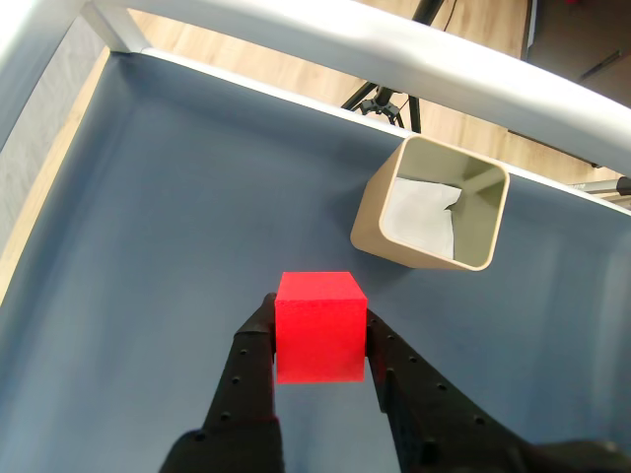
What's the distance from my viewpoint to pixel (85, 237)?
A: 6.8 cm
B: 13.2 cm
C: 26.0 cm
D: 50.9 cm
C: 26.0 cm

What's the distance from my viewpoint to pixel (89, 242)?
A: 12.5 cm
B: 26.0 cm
B: 26.0 cm

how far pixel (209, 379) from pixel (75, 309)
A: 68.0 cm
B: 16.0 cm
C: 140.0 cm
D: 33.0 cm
B: 16.0 cm

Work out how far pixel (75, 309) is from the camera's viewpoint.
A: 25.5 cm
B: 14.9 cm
A: 25.5 cm

